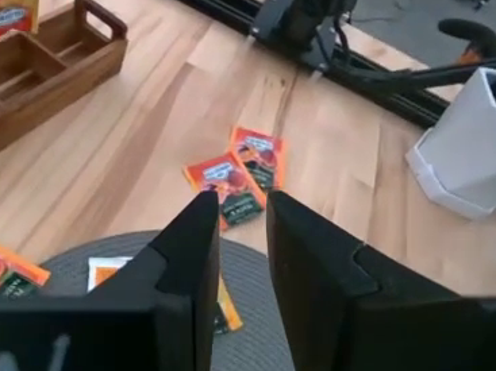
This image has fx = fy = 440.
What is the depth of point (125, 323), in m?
0.035
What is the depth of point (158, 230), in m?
0.400
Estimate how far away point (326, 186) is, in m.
0.504
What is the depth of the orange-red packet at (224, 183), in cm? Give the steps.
Actual size ≈ 7.5 cm
Endpoints: (209, 160), (248, 220)
Size in pixels = sqrt((248 - 209)^2 + (220 - 160)^2) = 72 px
Depth = focal length * actual size / size in pixels = 440 * 7.5 / 72 = 45.8 cm
